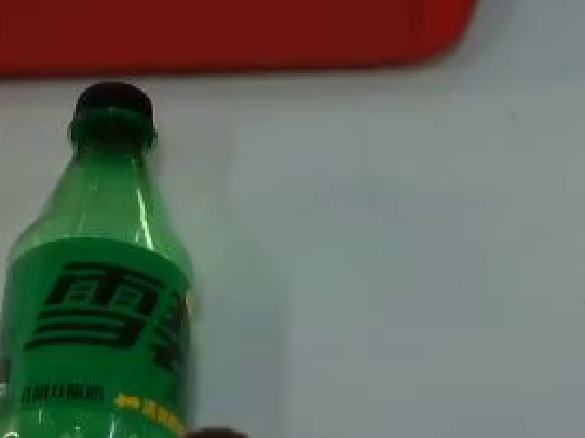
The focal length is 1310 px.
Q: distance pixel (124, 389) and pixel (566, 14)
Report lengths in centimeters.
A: 26.6 cm
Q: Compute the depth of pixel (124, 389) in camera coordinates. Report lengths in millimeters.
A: 383 mm
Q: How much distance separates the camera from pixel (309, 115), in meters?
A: 0.517 m
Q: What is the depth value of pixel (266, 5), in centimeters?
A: 55.4 cm
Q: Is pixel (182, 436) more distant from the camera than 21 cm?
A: yes
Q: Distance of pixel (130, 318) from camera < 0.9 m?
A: yes
